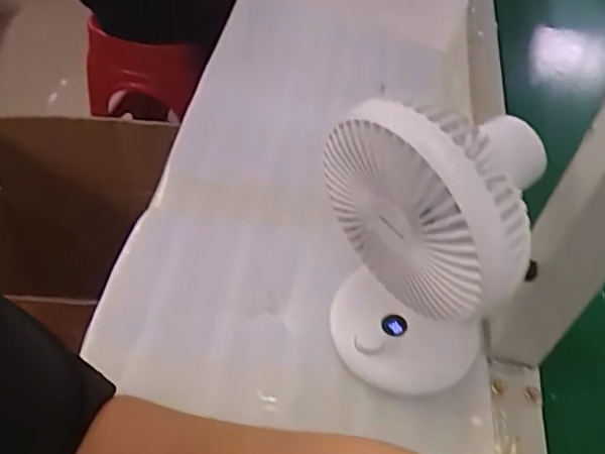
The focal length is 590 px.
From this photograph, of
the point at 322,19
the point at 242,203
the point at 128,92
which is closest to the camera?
the point at 242,203

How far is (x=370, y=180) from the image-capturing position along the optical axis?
31.2 centimetres

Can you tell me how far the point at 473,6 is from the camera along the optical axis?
2.251ft

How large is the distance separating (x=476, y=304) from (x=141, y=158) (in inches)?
32.38

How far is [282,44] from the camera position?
0.802m

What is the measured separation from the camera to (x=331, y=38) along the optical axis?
29.23 inches

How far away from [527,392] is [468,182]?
24.2 centimetres

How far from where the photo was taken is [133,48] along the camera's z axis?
1.193 meters

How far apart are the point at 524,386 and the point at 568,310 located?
8.7cm

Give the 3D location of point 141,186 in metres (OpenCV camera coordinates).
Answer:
(-0.282, -0.072, 1.033)

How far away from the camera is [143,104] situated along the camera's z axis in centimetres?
130.3

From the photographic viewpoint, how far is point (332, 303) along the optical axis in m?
0.458

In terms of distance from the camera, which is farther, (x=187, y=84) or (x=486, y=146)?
(x=187, y=84)

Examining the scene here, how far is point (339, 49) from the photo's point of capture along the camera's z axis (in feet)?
2.486

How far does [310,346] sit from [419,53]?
369 mm

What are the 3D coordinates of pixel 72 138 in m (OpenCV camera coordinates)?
(-0.406, -0.156, 1.038)

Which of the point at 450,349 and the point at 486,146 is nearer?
the point at 486,146

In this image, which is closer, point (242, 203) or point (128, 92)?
point (242, 203)

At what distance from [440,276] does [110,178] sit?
33.81 inches

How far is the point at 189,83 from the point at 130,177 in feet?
0.818

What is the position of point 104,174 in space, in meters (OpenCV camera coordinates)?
(-0.352, -0.094, 1.046)

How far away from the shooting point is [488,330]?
0.436m

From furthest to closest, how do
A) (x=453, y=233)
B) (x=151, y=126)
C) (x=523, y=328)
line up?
(x=151, y=126)
(x=523, y=328)
(x=453, y=233)
